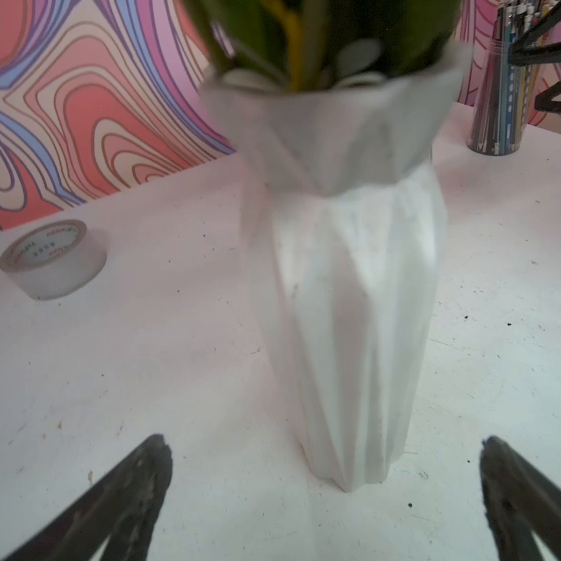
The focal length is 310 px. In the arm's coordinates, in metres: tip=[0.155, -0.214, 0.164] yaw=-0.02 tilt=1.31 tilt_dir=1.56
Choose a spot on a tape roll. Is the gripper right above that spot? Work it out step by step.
Tape roll: pixel (53, 260)
Where the gripper would land: (332, 556)
Gap right in the picture ≈ -0.316 m
Gap up in the picture ≈ 0.248 m
Picture right, in the arm's axes = (cos(yaw), sin(yaw)) = (cos(-0.02), sin(-0.02)) = (1.000, -0.020)
Picture up, in the arm's axes = (-sin(yaw), cos(yaw)) = (0.020, 1.000)
Move = gap right × picture right + gap up × picture up = -0.316 × (1.000, -0.020) + 0.248 × (0.020, 1.000) = (-0.311, 0.254) m
New position = tip + move = (0.155, -0.214) + (-0.311, 0.254) = (-0.156, 0.040) m
Length of the move = √((-0.311)² + 0.254²) = 0.402 m
Lined up (within 0.02 m)? 0.402 ≥ 0.02, so no
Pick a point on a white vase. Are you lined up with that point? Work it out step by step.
White vase: pixel (343, 205)
Where the gripper would land: (332, 556)
Gap right in the picture ≈ 0.009 m
Gap up in the picture ≈ 0.036 m
Picture right, in the arm's axes = (cos(yaw), sin(yaw)) = (cos(-0.02), sin(-0.02)) = (1.000, -0.020)
Picture up, in the arm's axes = (-sin(yaw), cos(yaw)) = (0.020, 1.000)
Move = gap right × picture right + gap up × picture up = 0.009 × (1.000, -0.020) + 0.036 × (0.020, 1.000) = (0.010, 0.036) m
New position = tip + move = (0.155, -0.214) + (0.010, 0.036) = (0.165, -0.178) m
Length of the move = √(0.010² + 0.036²) = 0.037 m
Lined up (within 0.02 m)? 0.037 ≥ 0.02, so no
